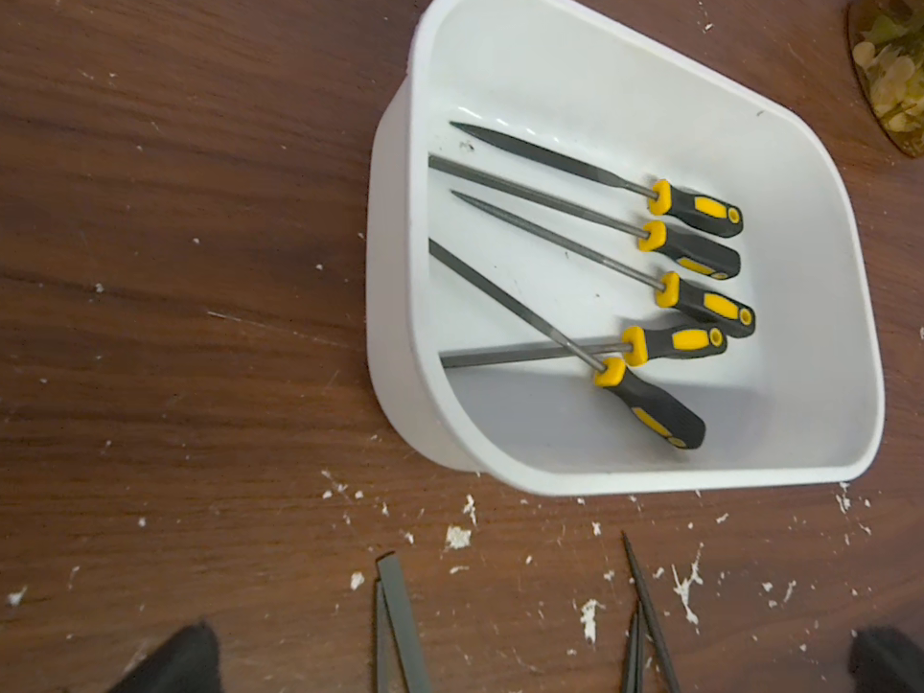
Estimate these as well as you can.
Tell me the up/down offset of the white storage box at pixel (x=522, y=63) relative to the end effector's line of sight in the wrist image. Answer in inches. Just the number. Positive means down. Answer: -1.6
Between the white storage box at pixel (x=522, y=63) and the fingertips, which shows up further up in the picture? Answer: the white storage box at pixel (x=522, y=63)
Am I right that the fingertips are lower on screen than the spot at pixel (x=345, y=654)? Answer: no
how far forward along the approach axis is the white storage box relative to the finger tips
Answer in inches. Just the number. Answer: 7.9
